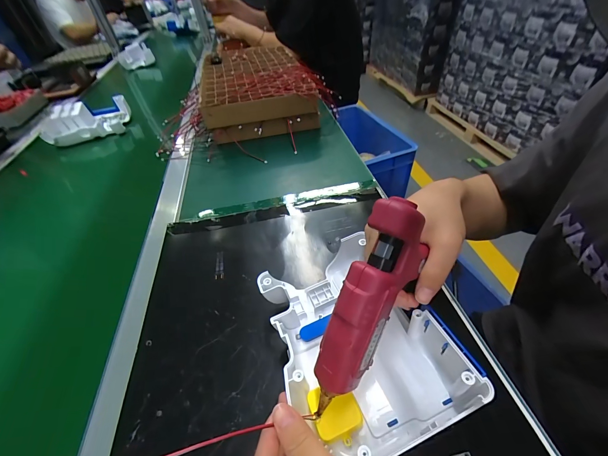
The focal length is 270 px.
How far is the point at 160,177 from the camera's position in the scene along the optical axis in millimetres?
1010

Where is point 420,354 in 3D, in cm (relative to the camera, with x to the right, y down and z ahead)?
(11.4, 12.3, 26.6)

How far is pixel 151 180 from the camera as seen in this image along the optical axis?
3.277ft

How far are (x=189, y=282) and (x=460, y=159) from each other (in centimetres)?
195.0

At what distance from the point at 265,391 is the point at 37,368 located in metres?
1.04

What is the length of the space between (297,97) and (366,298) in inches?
19.97

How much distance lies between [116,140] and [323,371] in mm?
808

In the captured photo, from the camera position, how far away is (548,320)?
0.924 feet

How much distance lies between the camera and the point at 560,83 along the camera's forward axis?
4.211 ft

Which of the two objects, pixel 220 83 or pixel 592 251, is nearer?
pixel 592 251

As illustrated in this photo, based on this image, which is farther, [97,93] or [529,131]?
[529,131]

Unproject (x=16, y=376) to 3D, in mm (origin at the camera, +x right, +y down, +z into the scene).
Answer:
(-871, 449, 828)

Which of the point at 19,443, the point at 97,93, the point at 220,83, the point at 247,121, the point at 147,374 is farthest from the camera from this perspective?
the point at 97,93

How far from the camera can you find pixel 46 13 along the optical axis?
189.0 centimetres

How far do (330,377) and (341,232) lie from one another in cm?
23.6

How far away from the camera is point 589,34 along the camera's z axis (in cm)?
114.6

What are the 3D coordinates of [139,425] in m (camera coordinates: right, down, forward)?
(-0.151, 0.180, 0.249)

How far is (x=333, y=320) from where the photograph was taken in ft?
0.64

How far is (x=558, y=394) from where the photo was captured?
26.1 cm

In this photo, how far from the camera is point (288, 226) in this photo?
423 millimetres

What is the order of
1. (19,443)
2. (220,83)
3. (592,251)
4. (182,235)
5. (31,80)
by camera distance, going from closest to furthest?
(592,251)
(182,235)
(220,83)
(19,443)
(31,80)

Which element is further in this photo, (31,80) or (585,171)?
(31,80)

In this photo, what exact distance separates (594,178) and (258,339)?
1.149 ft
